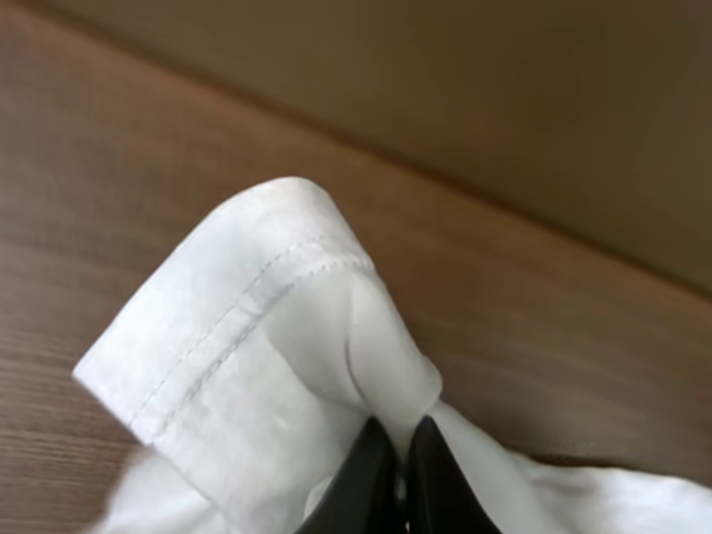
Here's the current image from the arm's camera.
lens-to-pixel (73, 494) distance (centimetres): 21
viewer distance to pixel (467, 49) (centimetres): 19
pixel (467, 49) ↔ pixel (498, 322) distance (centimetres): 16
pixel (364, 142) z distance from camera (centimetres): 27
pixel (498, 322) depth value (centimetres): 28
